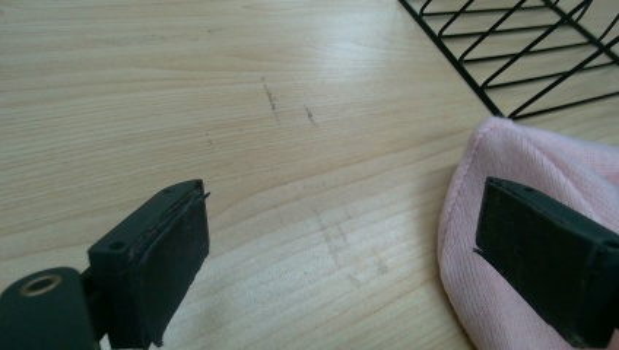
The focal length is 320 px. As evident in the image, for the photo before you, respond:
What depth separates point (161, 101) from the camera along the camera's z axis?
0.617 ft

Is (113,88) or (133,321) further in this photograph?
(113,88)

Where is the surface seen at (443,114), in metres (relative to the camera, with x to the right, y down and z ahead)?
(0.094, -0.043, 0.224)

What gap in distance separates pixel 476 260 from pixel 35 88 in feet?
0.850

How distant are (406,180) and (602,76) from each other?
0.811 feet

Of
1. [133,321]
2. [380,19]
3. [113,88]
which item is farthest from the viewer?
[380,19]

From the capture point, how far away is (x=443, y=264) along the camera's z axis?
162 mm

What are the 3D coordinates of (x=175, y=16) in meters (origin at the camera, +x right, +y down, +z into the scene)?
(-0.098, -0.116, 0.230)

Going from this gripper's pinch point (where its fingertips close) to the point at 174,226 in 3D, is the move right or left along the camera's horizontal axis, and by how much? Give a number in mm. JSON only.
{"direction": "left", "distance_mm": 42}

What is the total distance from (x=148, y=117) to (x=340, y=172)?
0.115 meters

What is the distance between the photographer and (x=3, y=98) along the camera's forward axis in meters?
0.171

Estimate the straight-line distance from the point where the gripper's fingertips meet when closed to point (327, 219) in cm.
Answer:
5.6

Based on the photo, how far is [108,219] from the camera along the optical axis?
147mm

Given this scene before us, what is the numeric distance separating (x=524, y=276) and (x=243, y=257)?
0.366 feet

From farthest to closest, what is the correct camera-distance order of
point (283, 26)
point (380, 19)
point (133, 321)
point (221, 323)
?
point (380, 19), point (283, 26), point (221, 323), point (133, 321)

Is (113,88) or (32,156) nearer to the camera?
(32,156)

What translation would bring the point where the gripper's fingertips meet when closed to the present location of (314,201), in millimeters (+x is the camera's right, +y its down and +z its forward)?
(-7, 7, 58)

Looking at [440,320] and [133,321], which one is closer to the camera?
[133,321]

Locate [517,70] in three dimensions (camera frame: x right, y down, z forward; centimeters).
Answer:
(17.8, -9.0, 26.9)

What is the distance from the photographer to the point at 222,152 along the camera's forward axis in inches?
6.98

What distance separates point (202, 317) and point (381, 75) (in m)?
0.196

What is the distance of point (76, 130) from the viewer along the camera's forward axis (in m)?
0.168

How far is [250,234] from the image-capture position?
156 millimetres

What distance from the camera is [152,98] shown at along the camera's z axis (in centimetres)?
18.8

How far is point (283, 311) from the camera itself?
5.52 inches

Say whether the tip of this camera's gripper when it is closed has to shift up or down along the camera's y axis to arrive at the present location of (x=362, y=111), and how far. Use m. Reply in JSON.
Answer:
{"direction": "up", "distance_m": 0.050}

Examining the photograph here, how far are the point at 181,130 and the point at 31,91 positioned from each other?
0.086 metres
